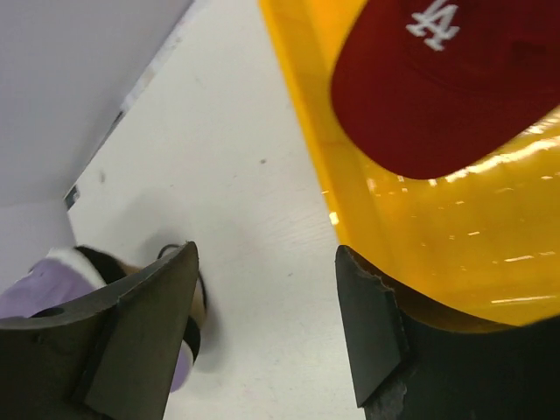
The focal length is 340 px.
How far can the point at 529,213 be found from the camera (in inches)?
9.83

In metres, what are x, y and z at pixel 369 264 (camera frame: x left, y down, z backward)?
(-0.031, 0.017, -0.119)

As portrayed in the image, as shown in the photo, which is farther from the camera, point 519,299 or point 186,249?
point 519,299

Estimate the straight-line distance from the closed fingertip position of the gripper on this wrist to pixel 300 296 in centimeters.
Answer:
27.8

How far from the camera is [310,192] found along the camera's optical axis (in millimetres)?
380

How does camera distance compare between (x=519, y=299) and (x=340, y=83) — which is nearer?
(x=519, y=299)

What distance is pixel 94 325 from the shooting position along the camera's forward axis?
6.9cm

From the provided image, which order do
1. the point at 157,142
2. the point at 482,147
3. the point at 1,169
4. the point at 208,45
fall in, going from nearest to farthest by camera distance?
the point at 482,147 < the point at 208,45 < the point at 157,142 < the point at 1,169

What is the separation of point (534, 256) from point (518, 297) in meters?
0.035

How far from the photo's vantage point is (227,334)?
52.4 cm

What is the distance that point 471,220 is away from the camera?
0.906 ft

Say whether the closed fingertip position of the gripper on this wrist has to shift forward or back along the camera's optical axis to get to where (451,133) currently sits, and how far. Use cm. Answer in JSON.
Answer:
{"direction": "forward", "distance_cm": 10.6}

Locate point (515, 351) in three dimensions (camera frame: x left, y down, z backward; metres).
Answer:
(-0.029, 0.017, -0.042)

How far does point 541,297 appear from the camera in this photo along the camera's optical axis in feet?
0.827

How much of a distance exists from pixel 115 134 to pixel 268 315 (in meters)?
0.466

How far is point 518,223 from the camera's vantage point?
10.05 inches

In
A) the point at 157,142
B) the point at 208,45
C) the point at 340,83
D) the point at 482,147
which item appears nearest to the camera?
the point at 482,147

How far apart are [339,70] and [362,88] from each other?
3.6 cm

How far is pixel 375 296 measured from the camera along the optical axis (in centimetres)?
9.1

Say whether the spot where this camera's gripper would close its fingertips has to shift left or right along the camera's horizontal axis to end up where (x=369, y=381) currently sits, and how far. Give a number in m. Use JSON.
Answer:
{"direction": "right", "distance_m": 0.031}

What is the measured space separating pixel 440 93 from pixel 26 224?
3.257 feet

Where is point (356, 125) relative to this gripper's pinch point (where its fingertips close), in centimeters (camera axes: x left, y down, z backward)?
(-7.1, -9.3, -14.2)

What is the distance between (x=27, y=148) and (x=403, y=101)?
28.28 inches

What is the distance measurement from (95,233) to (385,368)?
854 mm

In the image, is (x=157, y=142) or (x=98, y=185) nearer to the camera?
(x=157, y=142)

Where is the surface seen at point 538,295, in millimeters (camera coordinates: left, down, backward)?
(-193, 60, -253)

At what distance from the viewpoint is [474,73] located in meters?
0.225
